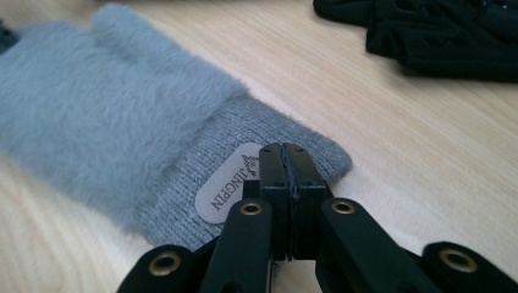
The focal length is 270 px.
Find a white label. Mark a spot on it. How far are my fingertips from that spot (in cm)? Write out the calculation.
Where the fingertips would meet: pixel (279, 161), depth: about 11.2 cm
White label: pixel (226, 183), depth: about 10.9 cm
Forward = object depth - fingertip depth = 10.9 - 11.2 = -0.3 cm
Right of the fingertips: about -2.2 cm
Down from the fingertips: about 0.9 cm
Distance = sqrt(forward^2 + right^2 + down^2) = sqrt((-0.3)^2 + (-2.2)^2 + 0.9^2) = 2.4 cm
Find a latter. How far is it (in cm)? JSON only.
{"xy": [451, 37], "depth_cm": 15.5}
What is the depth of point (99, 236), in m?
0.127
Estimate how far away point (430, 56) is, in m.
0.148
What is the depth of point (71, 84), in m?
0.145
